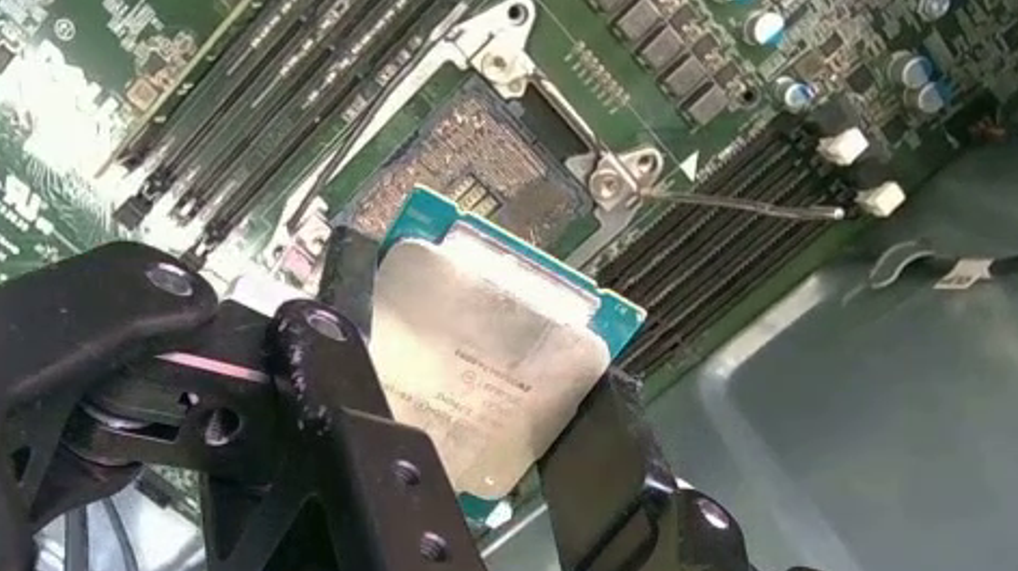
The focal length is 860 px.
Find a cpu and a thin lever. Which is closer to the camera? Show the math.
Cpu: at (490, 375), depth ≈ 14.4 cm
Thin lever: at (745, 203), depth ≈ 25.1 cm
Comparison: 14.4 < 25.1
Closer: cpu
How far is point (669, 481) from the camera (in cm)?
12.5
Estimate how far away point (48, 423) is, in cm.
8.7
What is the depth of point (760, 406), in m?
0.248
